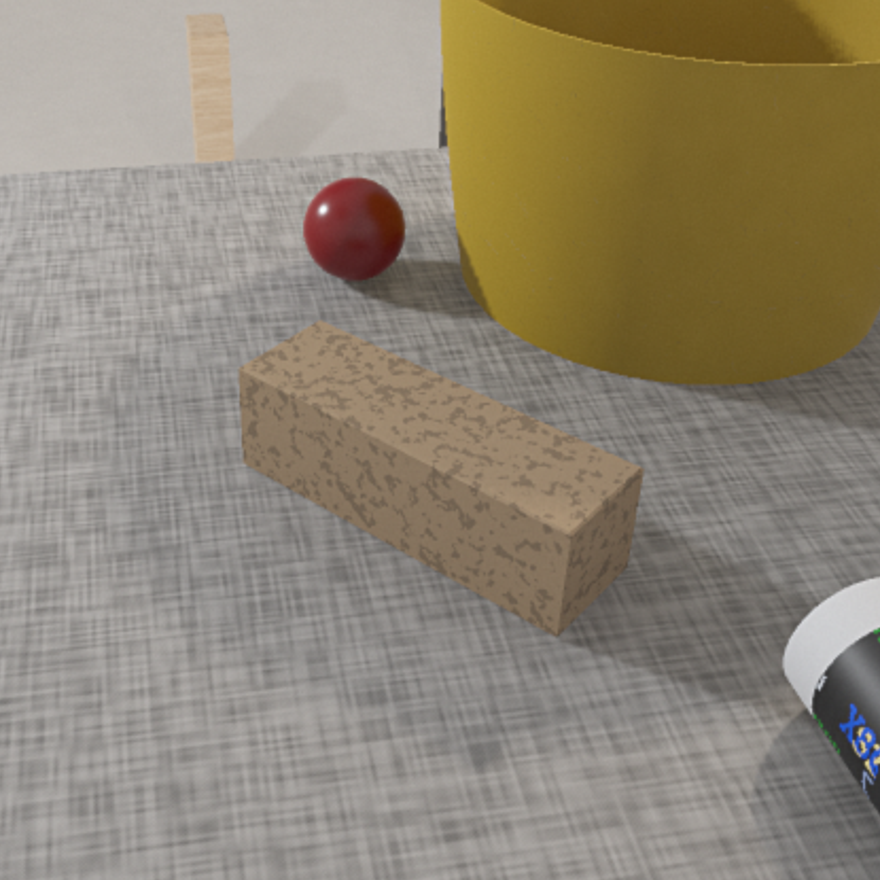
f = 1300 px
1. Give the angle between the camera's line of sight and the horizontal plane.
37 degrees
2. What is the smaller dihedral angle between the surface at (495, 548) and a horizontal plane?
90 degrees
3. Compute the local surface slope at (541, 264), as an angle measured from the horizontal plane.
82 degrees
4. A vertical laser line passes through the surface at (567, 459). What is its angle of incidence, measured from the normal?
0 degrees
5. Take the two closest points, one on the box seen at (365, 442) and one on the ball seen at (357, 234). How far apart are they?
8 cm
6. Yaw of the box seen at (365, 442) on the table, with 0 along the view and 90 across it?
55 degrees
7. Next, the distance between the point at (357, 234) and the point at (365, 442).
15 cm
